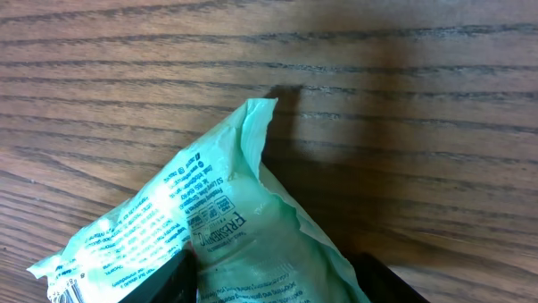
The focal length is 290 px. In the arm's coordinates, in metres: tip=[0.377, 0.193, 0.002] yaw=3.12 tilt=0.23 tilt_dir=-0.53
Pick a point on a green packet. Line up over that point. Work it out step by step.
Green packet: pixel (215, 204)
Going straight down, the gripper lands at: (282, 265)
Offset right in the image ≈ -0.018 m
Offset up in the image ≈ 0.026 m
Image right, in the arm's axes = (cos(yaw), sin(yaw)) = (cos(3.12), sin(3.12)) = (-1.000, 0.022)
Image up, in the arm's axes = (-sin(yaw), cos(yaw)) = (-0.022, -1.000)
Move = offset right · image right + offset up · image up = -0.018 · (-1.000, 0.022) + 0.026 · (-0.022, -1.000) = (0.017, -0.026) m
Target = tip + move = (0.377, 0.193) + (0.017, -0.026) = (0.394, 0.167) m
Length of the move = √(0.017² + (-0.026)²) = 0.031 m
Lined up to begin with (within 0.02 m)? 0.031 ≥ 0.02, so no
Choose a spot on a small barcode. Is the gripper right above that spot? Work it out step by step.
Small barcode: pixel (70, 302)
Going straight down, the gripper lands at: (282, 265)
Offset right in the image ≈ -0.077 m
Offset up in the image ≈ -0.019 m
Image right, in the arm's axes = (cos(yaw), sin(yaw)) = (cos(3.12), sin(3.12)) = (-1.000, 0.022)
Image up, in the arm's axes = (-sin(yaw), cos(yaw)) = (-0.022, -1.000)
Move = offset right · image right + offset up · image up = -0.077 · (-1.000, 0.022) + (-0.019) · (-0.022, -1.000) = (0.077, 0.017) m
Target = tip + move = (0.377, 0.193) + (0.077, 0.017) = (0.454, 0.210) m
Length of the move = √(0.077² + 0.017²) = 0.079 m
Lined up (within 0.02 m)? 0.079 ≥ 0.02, so no
